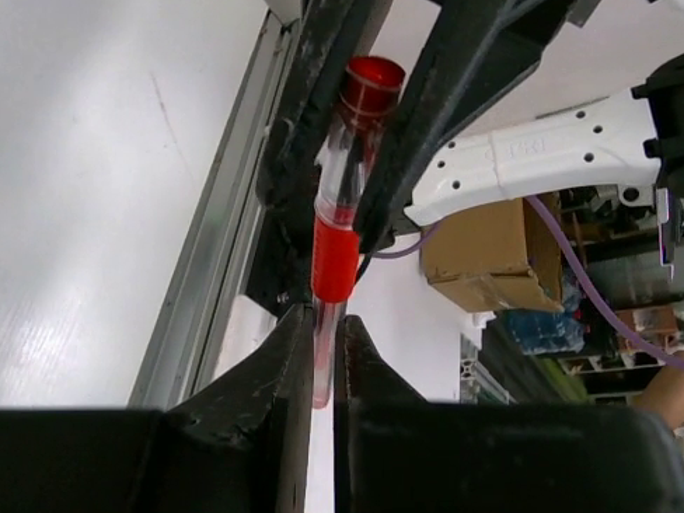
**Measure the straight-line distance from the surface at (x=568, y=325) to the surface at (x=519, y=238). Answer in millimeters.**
From the surface at (x=568, y=325) to the surface at (x=519, y=238) it is 3744 mm.

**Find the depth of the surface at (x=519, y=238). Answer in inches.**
From where the picture was taken, the surface at (x=519, y=238) is about 30.3 in away.

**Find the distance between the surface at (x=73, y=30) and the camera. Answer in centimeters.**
Along the camera's viewing axis, the surface at (x=73, y=30) is 40.2 cm out.

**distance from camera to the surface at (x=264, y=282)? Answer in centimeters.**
Seen from the camera, the surface at (x=264, y=282) lies at a depth of 51.3 cm.

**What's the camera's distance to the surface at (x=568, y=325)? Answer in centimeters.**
The depth of the surface at (x=568, y=325) is 416.6 cm.

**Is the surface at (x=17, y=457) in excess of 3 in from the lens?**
no

